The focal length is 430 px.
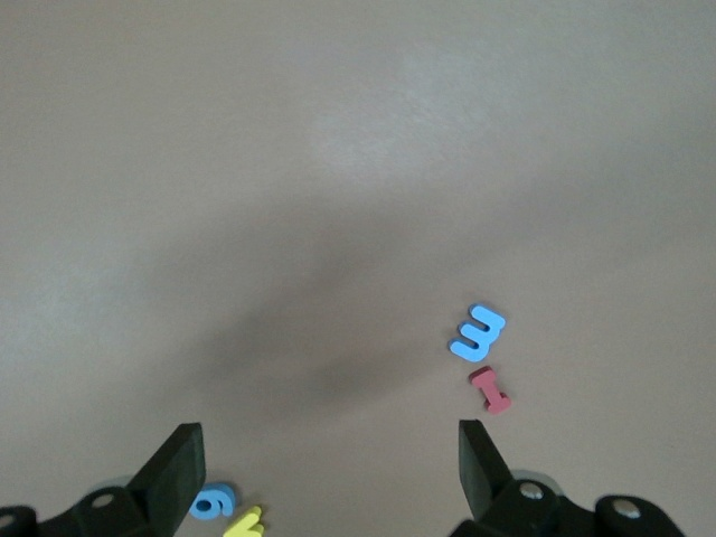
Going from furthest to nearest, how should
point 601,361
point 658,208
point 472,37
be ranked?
point 601,361 > point 658,208 > point 472,37

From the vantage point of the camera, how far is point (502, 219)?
0.905 feet

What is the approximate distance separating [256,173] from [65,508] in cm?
29.2

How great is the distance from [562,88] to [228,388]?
29.1cm

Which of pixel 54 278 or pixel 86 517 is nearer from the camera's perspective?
pixel 86 517

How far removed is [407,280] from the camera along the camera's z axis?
0.285 m

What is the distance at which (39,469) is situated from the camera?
31.7 cm

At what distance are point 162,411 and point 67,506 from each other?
11.2 cm

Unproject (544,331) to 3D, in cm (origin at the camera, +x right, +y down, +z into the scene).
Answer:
(12.4, 4.1, 29.1)

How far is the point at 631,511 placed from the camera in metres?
0.093

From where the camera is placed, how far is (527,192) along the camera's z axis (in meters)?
0.272

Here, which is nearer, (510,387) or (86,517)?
(86,517)

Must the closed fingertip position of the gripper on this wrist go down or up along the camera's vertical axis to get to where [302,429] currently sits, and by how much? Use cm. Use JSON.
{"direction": "down", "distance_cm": 5.4}

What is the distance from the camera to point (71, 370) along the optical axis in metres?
0.301

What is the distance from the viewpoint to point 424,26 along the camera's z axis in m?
0.251

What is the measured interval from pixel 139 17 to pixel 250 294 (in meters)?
0.178

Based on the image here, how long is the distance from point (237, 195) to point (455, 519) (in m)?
0.283

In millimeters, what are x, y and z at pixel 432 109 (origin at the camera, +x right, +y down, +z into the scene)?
(43, -98, 261)

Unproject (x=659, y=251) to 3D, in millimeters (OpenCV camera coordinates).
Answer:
(194, -12, 278)

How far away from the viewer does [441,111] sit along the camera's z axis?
0.859 ft

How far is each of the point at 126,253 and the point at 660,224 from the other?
346 mm

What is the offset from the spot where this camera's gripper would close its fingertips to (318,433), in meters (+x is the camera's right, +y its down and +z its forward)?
(-0.019, 0.057, 0.145)

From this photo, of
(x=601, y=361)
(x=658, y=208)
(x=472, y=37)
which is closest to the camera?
(x=472, y=37)

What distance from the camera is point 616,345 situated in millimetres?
292

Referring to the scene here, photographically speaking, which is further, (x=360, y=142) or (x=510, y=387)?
(x=510, y=387)

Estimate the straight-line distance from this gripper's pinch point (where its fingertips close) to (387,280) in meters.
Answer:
0.136

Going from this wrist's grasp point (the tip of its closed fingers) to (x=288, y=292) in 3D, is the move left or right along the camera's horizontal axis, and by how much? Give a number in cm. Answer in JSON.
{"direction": "left", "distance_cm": 3.7}
